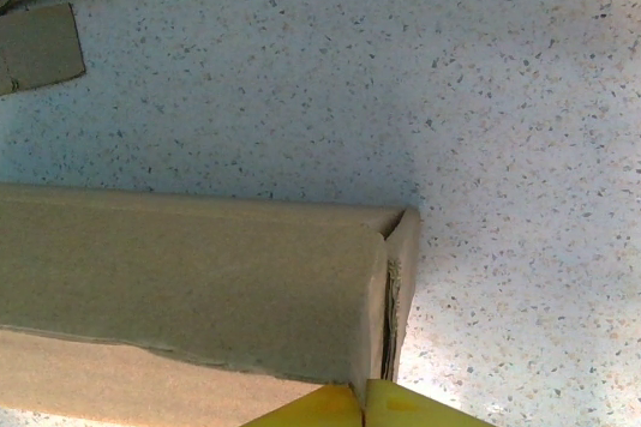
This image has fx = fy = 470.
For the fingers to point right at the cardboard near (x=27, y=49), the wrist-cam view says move up.
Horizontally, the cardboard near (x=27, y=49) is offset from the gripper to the left.
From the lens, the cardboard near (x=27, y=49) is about twenty-nine centimetres away.
